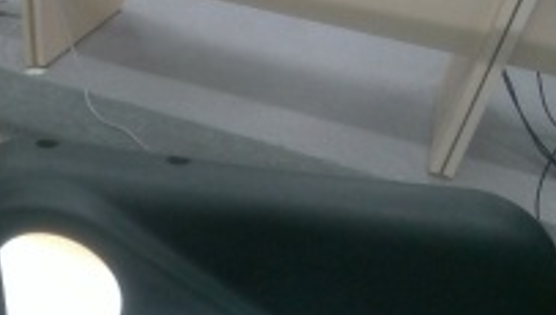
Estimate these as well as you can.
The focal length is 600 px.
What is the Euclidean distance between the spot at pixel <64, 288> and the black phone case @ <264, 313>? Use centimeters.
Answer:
22.8 cm
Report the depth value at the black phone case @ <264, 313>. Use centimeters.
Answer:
7.8 cm
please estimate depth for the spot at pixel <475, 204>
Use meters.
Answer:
0.082 m
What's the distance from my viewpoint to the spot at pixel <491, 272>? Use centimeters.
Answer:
8.0 cm
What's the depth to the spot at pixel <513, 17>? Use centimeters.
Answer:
143.8 cm
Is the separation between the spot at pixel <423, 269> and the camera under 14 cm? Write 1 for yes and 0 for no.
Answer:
1
